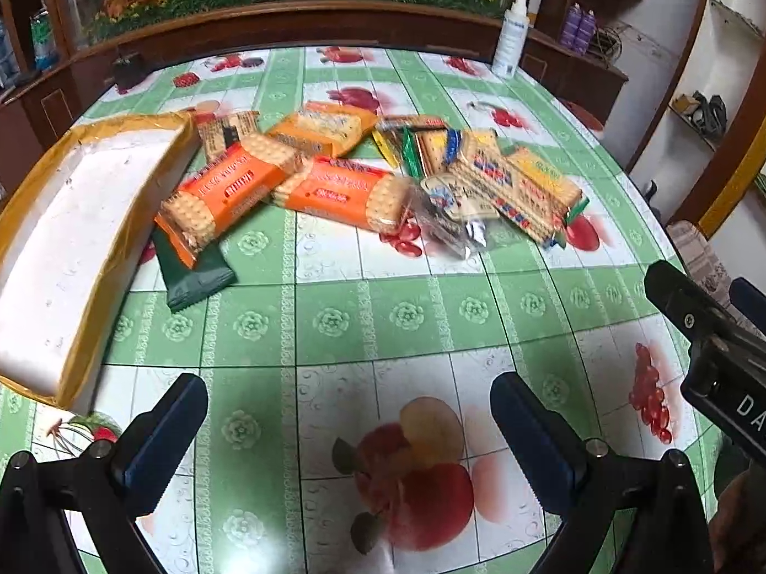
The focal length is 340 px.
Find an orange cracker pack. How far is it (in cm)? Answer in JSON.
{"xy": [341, 190], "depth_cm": 25.0}
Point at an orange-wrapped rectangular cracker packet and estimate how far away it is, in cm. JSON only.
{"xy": [206, 203], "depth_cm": 22.1}
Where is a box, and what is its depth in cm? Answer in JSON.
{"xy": [56, 265], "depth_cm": 22.1}
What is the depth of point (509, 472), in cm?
15.8
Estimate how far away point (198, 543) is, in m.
0.128
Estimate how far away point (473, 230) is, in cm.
24.0
